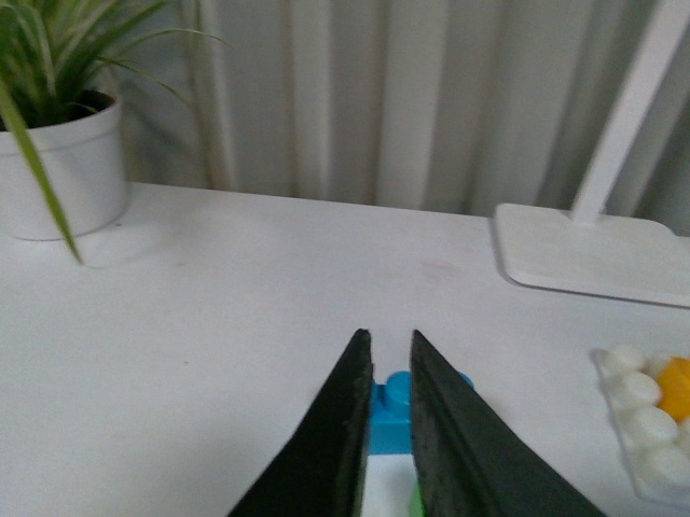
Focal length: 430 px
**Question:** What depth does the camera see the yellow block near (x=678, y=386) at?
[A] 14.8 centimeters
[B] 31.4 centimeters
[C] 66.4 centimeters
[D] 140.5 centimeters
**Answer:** [B]

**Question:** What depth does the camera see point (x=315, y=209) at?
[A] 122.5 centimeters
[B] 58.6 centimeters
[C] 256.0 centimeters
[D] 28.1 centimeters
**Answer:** [B]

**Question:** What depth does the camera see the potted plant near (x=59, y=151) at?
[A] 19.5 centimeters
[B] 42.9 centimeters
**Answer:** [B]

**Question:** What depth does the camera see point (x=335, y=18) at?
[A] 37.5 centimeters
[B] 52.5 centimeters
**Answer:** [B]

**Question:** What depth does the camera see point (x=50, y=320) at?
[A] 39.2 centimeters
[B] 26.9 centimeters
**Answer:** [A]

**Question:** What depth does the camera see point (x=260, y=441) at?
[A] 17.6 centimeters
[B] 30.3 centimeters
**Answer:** [B]

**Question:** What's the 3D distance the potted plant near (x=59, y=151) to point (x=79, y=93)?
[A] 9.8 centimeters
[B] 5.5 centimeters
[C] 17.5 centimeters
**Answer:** [A]

